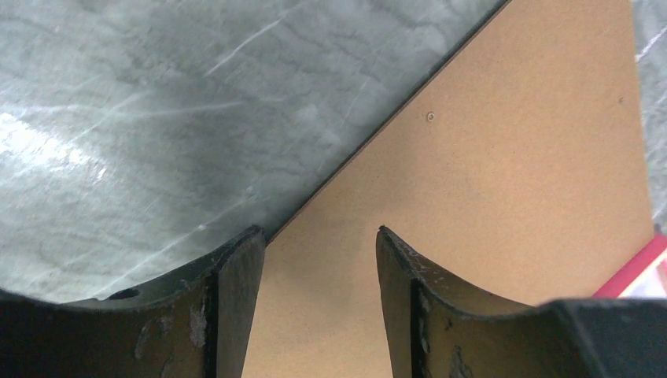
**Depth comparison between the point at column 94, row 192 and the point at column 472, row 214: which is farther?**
the point at column 472, row 214

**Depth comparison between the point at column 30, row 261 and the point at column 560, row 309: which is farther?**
the point at column 30, row 261

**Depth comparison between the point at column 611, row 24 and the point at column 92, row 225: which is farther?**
the point at column 611, row 24

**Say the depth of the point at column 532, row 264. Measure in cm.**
24.6 cm

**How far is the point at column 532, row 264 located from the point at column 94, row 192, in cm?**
26.9 cm

